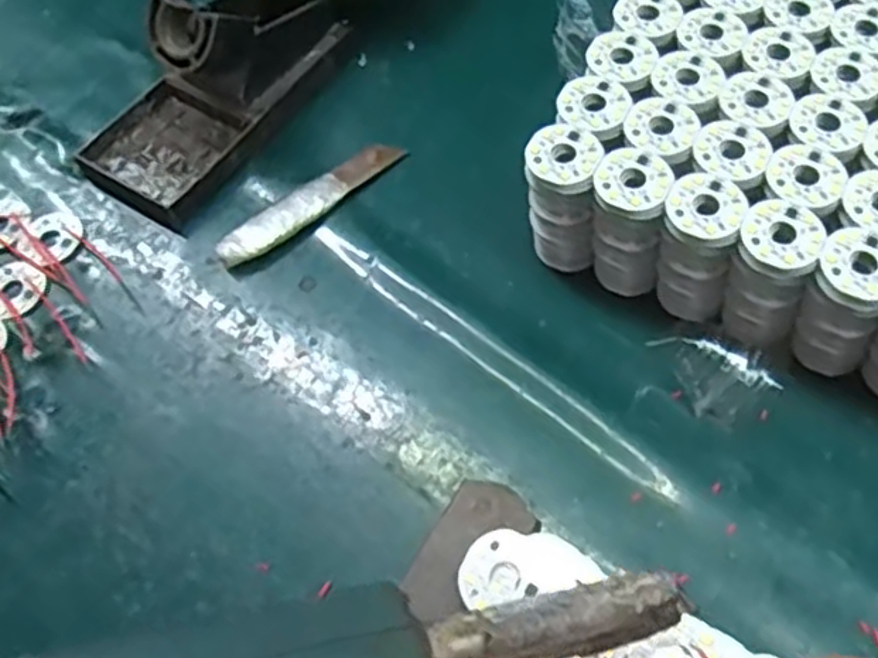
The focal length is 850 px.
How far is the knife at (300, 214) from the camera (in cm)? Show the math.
Edges: (219, 261), (396, 147)
Real span across the line of sight ~ 10.5 cm
Span in pixels = sqrt((396 - 219)**2 + (261 - 147)**2) = 211 px
Depth = focal length * real span / span in pixels = 850 * 10.5 / 211 = 42.3 cm
